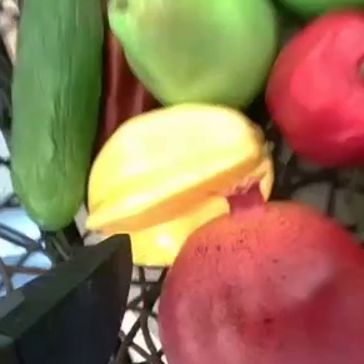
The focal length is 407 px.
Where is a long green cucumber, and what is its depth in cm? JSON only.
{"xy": [58, 82], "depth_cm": 18.9}
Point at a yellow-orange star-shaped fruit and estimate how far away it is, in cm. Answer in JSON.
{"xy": [170, 170], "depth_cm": 16.4}
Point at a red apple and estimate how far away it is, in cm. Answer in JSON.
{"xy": [345, 82], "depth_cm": 14.9}
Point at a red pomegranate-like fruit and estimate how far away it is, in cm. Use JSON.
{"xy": [271, 300], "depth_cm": 11.0}
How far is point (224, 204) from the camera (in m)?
0.165
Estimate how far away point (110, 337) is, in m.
0.089
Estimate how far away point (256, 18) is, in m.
0.168
